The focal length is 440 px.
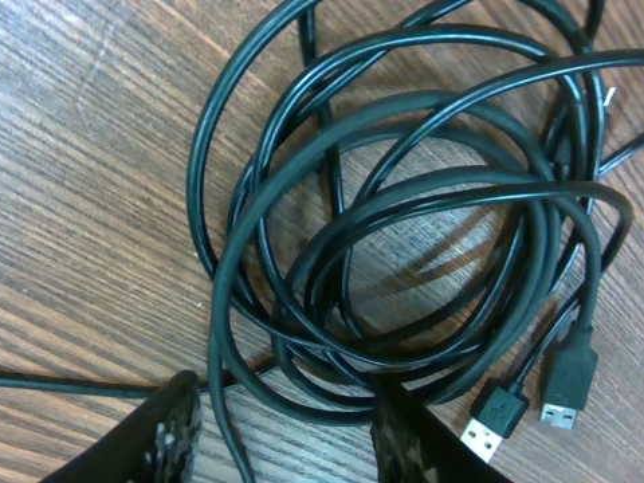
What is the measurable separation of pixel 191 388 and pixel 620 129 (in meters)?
0.144

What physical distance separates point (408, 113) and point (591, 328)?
106 mm

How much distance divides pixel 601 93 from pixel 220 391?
0.133 metres

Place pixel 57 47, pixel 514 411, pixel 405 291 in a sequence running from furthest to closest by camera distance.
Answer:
1. pixel 514 411
2. pixel 405 291
3. pixel 57 47

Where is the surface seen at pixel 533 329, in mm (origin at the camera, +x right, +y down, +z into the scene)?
(76, 32, 161)

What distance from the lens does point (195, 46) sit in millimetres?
94

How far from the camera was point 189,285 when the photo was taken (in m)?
0.115

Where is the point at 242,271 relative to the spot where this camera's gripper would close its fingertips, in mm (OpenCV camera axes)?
(-13, -26, 18)

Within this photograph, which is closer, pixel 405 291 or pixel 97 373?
pixel 97 373

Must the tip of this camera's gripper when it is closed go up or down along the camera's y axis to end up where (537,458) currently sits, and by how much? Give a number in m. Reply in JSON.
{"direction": "down", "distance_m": 0.060}

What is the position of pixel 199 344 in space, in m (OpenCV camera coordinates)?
(-0.035, 0.029, 0.123)

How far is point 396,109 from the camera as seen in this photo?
0.335ft

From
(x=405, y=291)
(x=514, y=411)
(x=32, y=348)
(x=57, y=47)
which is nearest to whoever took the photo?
(x=57, y=47)

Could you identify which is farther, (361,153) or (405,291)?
(405,291)

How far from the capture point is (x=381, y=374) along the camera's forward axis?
13.9 centimetres

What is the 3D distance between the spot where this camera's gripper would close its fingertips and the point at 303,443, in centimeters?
6.5

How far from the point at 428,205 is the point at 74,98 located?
8.6 centimetres

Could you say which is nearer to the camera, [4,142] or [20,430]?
[4,142]

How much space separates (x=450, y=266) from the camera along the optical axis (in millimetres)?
139

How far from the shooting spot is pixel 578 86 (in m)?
0.117

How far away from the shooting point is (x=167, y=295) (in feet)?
0.374

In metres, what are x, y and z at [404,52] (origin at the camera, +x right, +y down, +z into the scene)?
(0.020, -0.047, 0.109)

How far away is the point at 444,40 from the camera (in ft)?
0.339

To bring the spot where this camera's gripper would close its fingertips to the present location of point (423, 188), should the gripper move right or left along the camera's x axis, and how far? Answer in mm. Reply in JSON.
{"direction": "right", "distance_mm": 32}

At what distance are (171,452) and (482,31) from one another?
112mm

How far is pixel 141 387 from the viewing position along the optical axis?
122 millimetres

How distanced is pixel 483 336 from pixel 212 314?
0.088m
